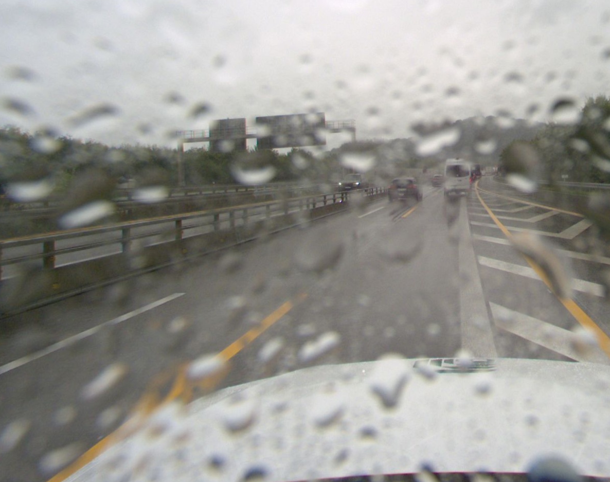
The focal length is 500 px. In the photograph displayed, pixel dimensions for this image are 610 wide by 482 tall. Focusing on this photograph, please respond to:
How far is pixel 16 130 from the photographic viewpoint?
52154mm

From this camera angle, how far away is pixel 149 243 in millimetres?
9317

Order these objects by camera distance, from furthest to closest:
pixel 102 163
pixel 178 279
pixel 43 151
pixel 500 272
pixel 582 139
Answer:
pixel 102 163 > pixel 43 151 > pixel 582 139 > pixel 178 279 > pixel 500 272

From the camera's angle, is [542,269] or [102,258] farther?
[102,258]

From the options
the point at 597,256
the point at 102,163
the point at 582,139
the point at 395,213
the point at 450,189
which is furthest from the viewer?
the point at 102,163

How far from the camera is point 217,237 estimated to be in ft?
38.7

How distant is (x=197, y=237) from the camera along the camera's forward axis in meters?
10.9

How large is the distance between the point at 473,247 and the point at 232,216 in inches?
227

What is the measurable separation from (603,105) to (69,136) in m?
52.6

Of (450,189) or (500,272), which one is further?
(450,189)

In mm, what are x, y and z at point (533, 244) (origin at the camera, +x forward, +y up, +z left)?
(9889, -144, -4812)

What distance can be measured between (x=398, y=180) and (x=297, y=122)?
137 feet

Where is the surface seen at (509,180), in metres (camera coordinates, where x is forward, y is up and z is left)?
(66.87, 8.14, -29.23)

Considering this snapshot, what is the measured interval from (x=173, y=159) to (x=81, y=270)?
67.6m

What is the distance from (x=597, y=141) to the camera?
36.7 metres

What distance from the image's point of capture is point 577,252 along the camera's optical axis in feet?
28.3

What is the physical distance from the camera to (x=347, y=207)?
23.5 metres

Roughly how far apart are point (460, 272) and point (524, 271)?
0.99 meters

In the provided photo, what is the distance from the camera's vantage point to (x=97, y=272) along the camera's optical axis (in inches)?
326

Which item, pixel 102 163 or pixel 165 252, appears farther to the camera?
pixel 102 163

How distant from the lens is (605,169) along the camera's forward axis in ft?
113

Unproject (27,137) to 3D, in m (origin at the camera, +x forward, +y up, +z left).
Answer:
(56.87, 10.44, 25.48)

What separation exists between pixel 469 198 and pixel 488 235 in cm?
2156
